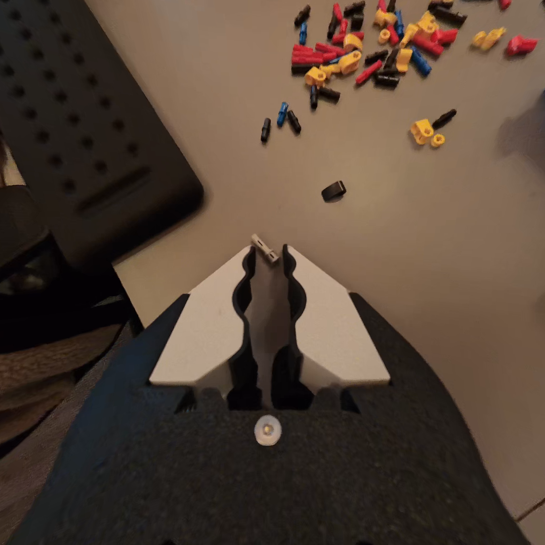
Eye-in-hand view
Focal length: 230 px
Query: Camera-wise, the spot at pixel (214,277) or the dark perforated panel at (73,118), which is closer? Return JSON.
Result: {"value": "spot at pixel (214,277)"}
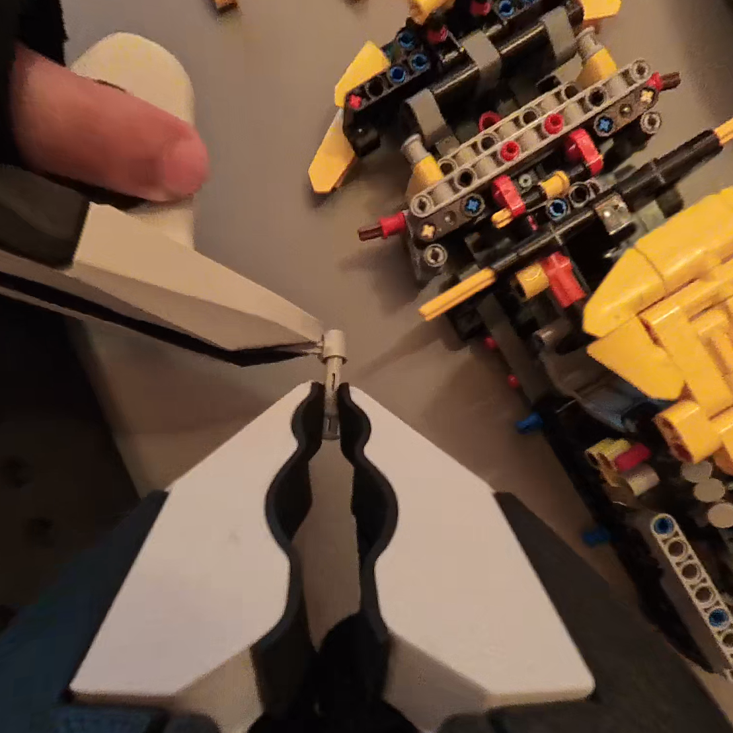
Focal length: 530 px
Query: Camera-wise, the spot at pixel (100,141) or the small grey bush at (335,344), which is closer? Return JSON.
Result: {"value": "spot at pixel (100,141)"}
